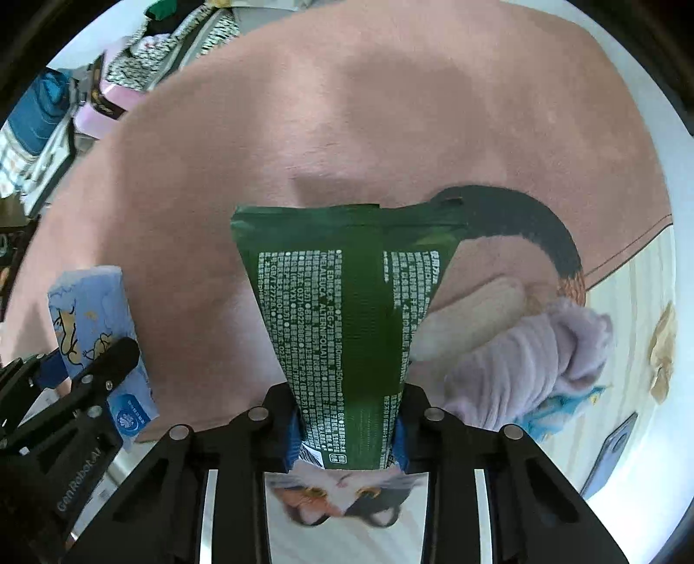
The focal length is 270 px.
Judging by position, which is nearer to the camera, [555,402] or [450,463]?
[450,463]

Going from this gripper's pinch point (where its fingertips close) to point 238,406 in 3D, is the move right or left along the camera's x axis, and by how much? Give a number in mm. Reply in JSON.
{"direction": "left", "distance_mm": 60}

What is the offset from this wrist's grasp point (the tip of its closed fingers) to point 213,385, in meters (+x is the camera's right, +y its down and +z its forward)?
(-0.074, 0.015, 0.002)

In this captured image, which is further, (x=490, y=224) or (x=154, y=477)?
(x=490, y=224)

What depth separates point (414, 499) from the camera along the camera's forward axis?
5.69 inches

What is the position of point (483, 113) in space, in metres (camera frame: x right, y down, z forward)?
(0.072, -0.093, 0.101)

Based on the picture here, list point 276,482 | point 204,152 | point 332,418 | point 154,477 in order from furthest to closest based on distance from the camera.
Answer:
point 276,482
point 204,152
point 332,418
point 154,477

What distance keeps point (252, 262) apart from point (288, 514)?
19.6cm

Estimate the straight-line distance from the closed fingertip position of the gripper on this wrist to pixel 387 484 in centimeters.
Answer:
9.4

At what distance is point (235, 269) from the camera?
0.119 metres

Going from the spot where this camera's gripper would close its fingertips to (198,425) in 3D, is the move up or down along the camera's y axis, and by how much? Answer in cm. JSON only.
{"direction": "down", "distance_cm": 4.8}

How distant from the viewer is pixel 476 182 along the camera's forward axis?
0.108 metres

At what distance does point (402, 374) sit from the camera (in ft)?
0.240

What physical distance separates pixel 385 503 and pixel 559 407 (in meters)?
0.139

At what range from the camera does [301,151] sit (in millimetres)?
109

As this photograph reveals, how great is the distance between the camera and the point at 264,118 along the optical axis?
106 millimetres

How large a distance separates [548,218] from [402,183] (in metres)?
0.086

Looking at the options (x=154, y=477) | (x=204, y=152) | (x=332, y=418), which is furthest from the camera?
(x=204, y=152)

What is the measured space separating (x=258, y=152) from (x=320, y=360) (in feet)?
0.324

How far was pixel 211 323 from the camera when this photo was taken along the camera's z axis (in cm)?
12.5

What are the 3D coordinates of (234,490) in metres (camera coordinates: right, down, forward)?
(-0.026, 0.046, 0.046)

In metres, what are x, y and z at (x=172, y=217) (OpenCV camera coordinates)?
(-0.090, -0.040, 0.115)

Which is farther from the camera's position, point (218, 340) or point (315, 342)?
point (218, 340)

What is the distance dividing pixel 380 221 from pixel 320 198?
0.171ft

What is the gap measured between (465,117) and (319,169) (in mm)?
79

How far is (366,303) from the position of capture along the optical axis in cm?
6.9

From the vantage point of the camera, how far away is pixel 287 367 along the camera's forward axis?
7.5cm
